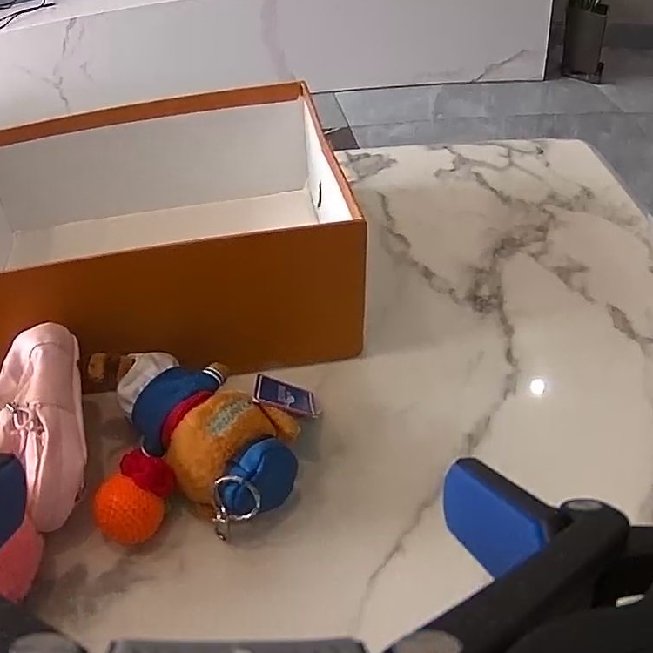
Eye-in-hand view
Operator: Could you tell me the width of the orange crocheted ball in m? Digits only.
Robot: 0.041
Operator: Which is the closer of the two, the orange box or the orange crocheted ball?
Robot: orange crocheted ball
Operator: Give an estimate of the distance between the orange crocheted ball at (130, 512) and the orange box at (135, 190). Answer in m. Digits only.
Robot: 0.325
